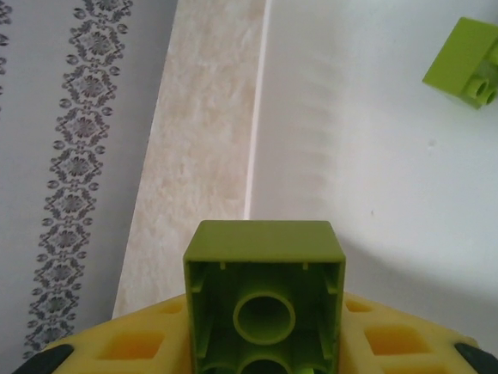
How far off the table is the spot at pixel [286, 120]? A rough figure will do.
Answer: 5 centimetres.
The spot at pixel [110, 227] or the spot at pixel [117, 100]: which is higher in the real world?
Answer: The spot at pixel [117, 100].
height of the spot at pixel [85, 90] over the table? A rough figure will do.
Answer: 7 centimetres.
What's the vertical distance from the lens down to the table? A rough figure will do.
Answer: 20 centimetres.
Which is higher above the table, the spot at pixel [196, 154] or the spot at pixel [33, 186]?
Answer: The spot at pixel [33, 186].
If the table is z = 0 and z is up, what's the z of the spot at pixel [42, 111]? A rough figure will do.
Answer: 12 centimetres.
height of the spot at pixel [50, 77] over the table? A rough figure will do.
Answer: 12 centimetres.
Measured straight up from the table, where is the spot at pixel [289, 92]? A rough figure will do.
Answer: 5 centimetres.
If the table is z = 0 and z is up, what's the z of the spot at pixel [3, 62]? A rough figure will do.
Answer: 17 centimetres.
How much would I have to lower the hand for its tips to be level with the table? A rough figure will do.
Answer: 13 centimetres.
